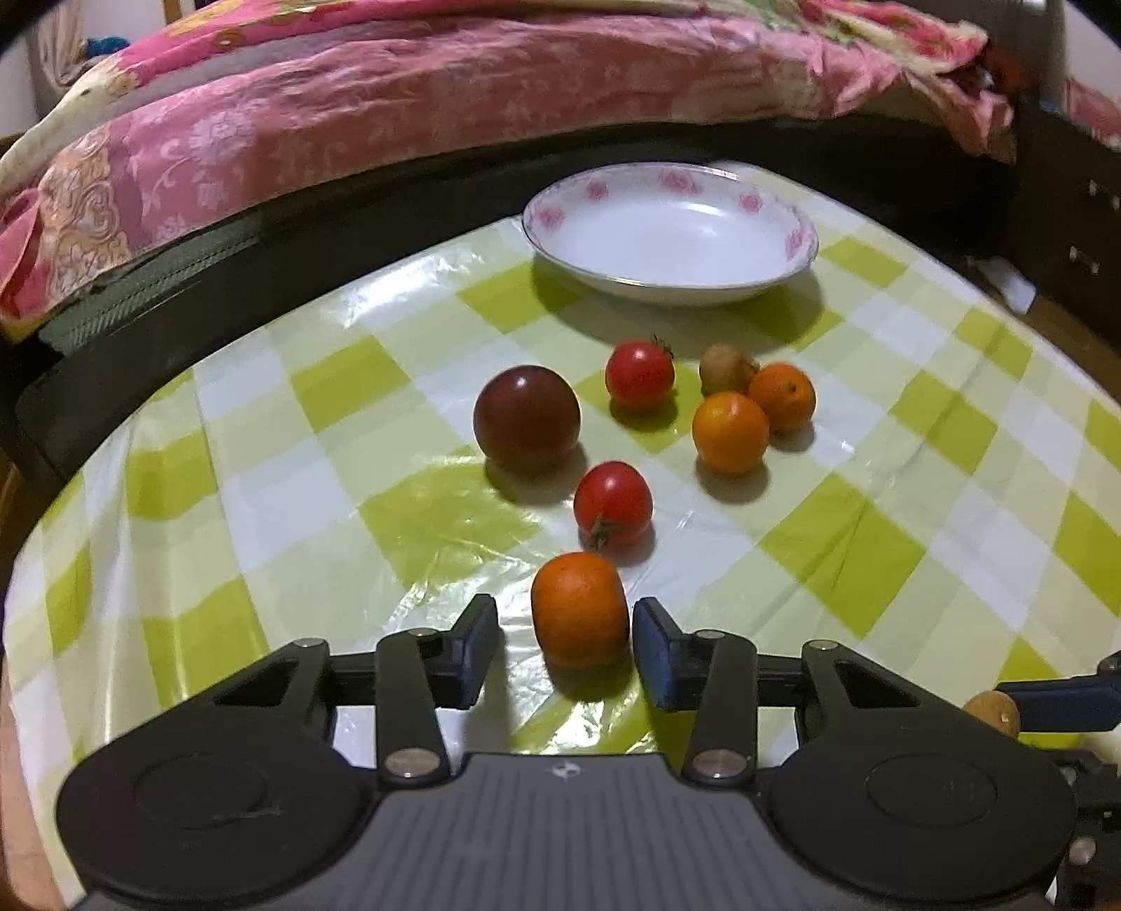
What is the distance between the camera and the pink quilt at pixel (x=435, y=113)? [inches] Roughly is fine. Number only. 11
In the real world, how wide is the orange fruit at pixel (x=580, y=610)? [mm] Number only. 28
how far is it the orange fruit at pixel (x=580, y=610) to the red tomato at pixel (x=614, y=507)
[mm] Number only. 45
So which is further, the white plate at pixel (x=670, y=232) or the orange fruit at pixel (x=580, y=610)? white plate
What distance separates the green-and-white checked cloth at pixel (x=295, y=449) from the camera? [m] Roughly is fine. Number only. 0.23
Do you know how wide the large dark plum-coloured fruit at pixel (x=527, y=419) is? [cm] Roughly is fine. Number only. 4
